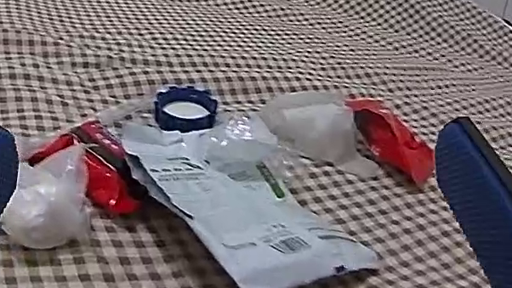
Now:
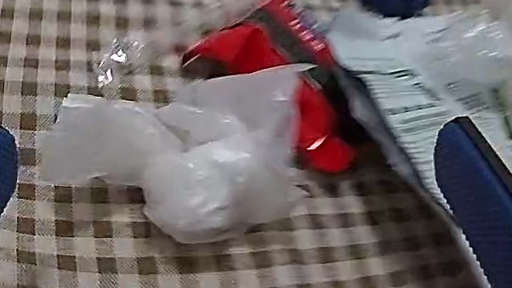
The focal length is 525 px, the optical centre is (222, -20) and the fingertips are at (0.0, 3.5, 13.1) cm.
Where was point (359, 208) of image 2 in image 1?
[149, 238]
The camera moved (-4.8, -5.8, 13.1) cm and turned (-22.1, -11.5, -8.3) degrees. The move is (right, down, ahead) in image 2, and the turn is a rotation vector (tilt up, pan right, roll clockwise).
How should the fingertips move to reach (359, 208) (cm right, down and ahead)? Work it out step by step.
Match in image 1: (149, 238)
Lens distortion: large, but it mostly cancels out here
Corrected for the turn = (149, 238) rotated by (22.1, 11.5, 8.3) degrees = (239, 12)
Shift in y = 12 - 208 = -196 px
Pixels from centre = 12 - (-20) = 32 px
Depth = (focal length * move down - pixels from centre * move ahead) / shift = (525 * (-5.8) - 32 * 13.1) / (-196) = (-3045 - 419.2) / (-196) = -3464.2 / (-196) = 17.7 cm
Right of the camera ≈ 5.1 cm
Down from the camera ≈ 8.4 cm
Offset = (right, down, depth) - fingertips = (5.1, 8.4, 17.7) - (0.0, 3.5, 13.1) = (5.1, 4.9, 4.6) cm
Is that point where the fingertips would close? no
